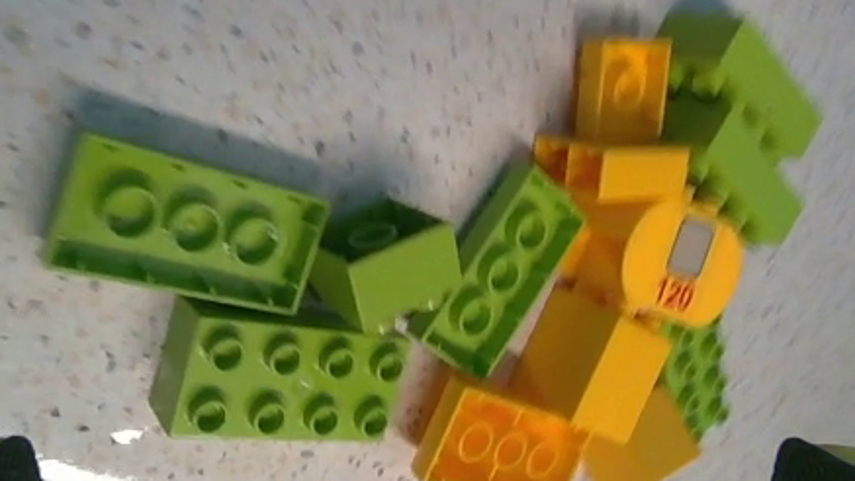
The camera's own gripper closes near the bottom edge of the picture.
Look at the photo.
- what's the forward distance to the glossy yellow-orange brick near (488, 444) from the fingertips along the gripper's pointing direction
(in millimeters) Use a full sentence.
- The glossy yellow-orange brick near (488, 444) lies ahead of the gripper tips, along the gripper axis, by 110 millimeters.
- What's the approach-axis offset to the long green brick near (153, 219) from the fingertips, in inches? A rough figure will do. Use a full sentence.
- Along the gripper's pointing direction, the long green brick near (153, 219) lies ahead of the fingertips by 3 inches.
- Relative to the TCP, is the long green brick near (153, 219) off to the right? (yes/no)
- No.
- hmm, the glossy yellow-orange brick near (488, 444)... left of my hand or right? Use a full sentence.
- With the gripper as reference, the glossy yellow-orange brick near (488, 444) sits to the right.
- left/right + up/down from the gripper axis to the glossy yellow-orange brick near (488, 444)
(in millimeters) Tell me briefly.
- The gripper should go 26 millimeters right and 103 millimeters down.
